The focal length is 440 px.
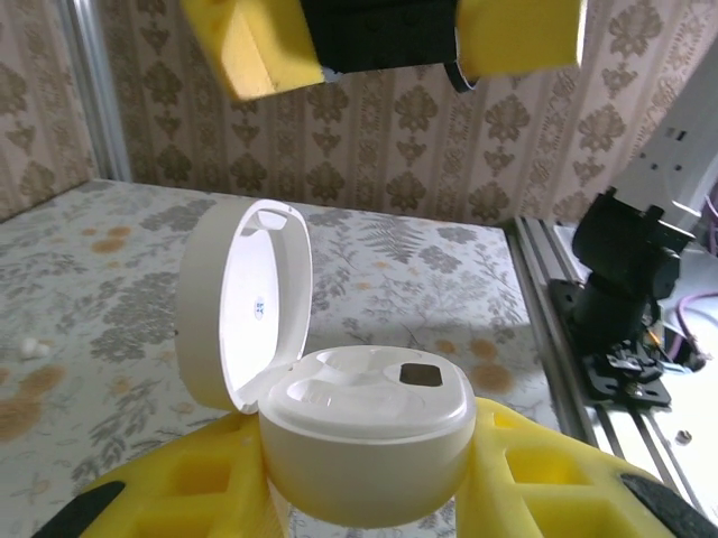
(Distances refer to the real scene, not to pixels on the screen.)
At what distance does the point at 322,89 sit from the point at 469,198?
0.299 m

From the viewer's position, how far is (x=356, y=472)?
0.063 m

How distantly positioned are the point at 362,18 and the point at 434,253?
45.5 centimetres

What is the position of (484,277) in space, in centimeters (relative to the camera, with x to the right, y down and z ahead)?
(15.6, 1.0, 56.4)

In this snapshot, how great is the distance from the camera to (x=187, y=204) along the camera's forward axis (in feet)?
2.287

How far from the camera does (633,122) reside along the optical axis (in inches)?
25.33

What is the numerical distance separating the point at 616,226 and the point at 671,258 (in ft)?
0.167

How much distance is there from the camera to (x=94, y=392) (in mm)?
358

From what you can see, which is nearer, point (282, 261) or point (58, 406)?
point (282, 261)

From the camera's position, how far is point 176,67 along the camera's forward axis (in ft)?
2.317

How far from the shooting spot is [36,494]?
11.18 inches

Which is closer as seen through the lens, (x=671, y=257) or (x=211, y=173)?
(x=671, y=257)

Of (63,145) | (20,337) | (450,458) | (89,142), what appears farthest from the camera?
(89,142)

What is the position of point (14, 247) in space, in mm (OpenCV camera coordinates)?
(-441, -29, 547)

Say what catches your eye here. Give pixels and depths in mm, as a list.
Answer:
- charging case [365,430]: 63 mm

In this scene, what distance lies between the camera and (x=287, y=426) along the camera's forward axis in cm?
6.6

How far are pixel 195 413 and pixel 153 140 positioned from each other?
601 millimetres

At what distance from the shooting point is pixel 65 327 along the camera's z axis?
1.395 feet
